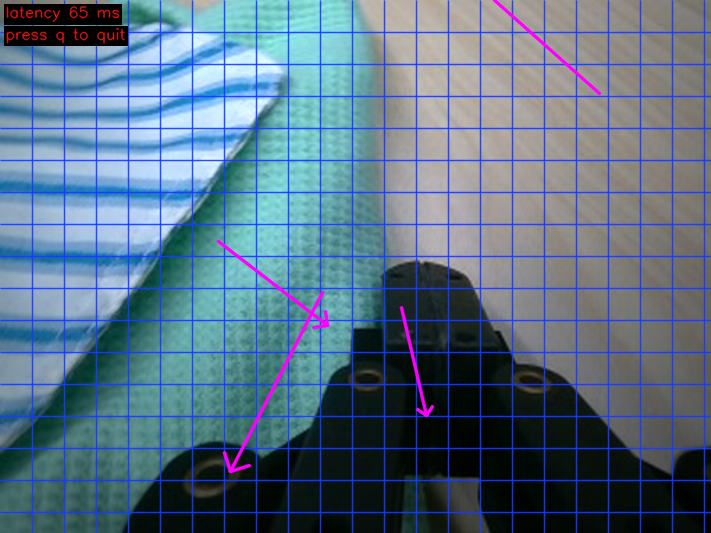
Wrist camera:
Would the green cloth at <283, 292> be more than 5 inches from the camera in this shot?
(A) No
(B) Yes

A

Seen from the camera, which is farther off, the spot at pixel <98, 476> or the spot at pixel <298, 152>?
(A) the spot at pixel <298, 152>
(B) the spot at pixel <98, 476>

A

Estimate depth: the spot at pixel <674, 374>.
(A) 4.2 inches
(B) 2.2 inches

A

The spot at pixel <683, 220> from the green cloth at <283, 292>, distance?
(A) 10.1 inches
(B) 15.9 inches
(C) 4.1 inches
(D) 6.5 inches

C

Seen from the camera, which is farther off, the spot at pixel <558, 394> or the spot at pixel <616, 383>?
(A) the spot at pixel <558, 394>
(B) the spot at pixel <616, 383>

B

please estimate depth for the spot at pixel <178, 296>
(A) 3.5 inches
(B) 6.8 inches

A

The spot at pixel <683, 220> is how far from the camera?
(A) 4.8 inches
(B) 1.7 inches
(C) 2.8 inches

A

